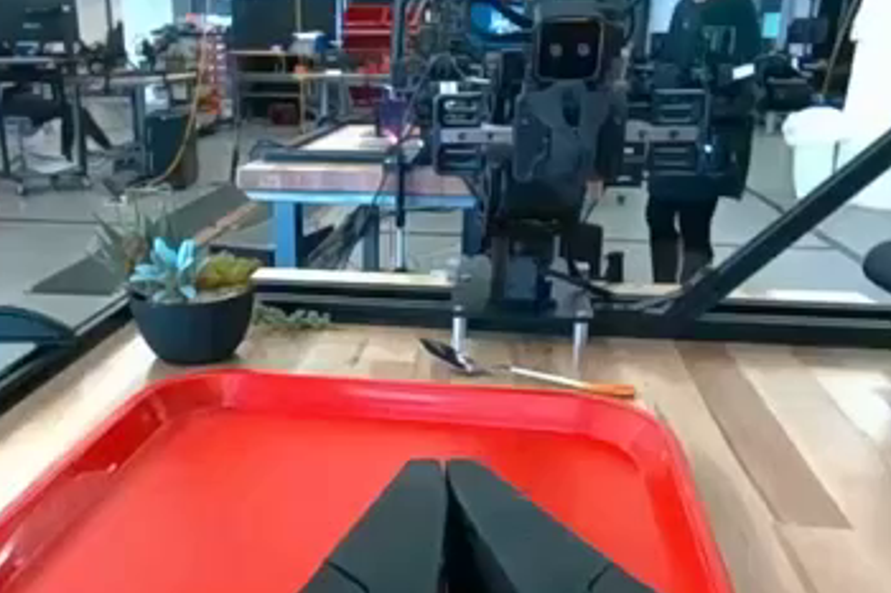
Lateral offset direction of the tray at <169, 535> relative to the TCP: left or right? To center on the tray at <169, 535>, the arm must translate left.
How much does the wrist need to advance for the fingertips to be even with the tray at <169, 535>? Along the gripper's pointing direction, the tray at <169, 535> lies ahead of the fingertips by 28.5 cm.
